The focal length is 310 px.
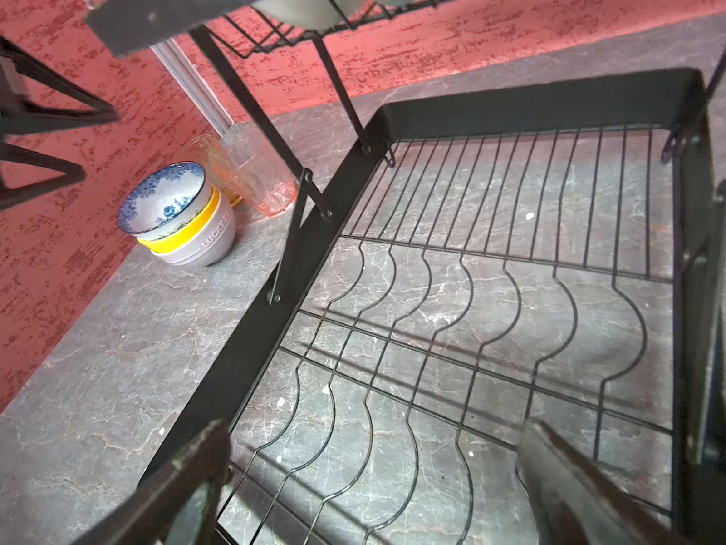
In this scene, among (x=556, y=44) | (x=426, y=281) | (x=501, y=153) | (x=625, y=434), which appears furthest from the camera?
(x=556, y=44)

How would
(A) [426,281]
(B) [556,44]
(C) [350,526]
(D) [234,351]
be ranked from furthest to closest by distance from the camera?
(B) [556,44], (A) [426,281], (D) [234,351], (C) [350,526]

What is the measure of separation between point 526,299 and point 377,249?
0.151 m

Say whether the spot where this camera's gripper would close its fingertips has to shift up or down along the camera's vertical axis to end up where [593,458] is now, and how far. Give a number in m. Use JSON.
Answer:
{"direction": "down", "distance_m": 0.056}

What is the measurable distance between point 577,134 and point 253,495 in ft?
1.403

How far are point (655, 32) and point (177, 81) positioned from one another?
83.6 centimetres

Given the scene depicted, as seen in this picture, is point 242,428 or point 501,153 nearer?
point 242,428

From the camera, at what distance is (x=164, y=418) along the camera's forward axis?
0.335 meters

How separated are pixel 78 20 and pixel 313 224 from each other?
24.52 inches

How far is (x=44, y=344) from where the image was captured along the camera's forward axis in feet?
1.757

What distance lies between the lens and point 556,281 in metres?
0.240

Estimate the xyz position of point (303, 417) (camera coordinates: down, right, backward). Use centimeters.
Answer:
(11.6, -5.1, -26.8)

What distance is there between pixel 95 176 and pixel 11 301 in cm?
22.9

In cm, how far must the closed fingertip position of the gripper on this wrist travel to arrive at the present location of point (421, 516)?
14.9

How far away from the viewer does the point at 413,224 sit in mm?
327

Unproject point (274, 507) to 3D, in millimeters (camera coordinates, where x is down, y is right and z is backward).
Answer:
(168, -67, -240)

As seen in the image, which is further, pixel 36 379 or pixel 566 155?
pixel 36 379

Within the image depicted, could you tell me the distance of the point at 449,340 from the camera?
25.0cm

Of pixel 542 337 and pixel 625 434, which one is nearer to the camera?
pixel 625 434

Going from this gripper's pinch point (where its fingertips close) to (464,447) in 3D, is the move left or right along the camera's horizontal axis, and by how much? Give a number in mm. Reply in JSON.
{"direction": "right", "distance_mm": 68}

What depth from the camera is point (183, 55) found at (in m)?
0.661

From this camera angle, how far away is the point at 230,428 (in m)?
0.281

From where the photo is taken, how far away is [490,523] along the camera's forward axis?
186 millimetres

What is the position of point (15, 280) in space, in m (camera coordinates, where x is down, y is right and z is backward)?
(0.012, -0.548, -0.499)

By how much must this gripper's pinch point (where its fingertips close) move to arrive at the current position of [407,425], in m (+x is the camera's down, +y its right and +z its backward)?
(0.057, 0.031, -0.132)

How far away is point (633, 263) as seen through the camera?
0.225m

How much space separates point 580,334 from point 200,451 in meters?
0.239
